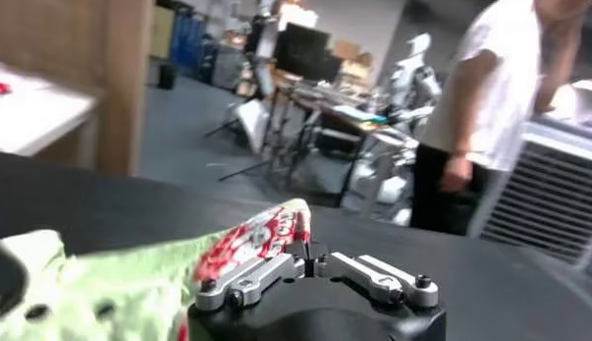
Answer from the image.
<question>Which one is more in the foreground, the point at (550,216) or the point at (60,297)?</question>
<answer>the point at (60,297)</answer>
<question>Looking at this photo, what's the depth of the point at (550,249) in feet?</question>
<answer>roughly 4.3 ft</answer>
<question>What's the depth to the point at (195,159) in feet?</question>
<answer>roughly 9.1 ft</answer>
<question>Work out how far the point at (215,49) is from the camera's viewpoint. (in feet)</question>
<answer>roughly 20.3 ft</answer>
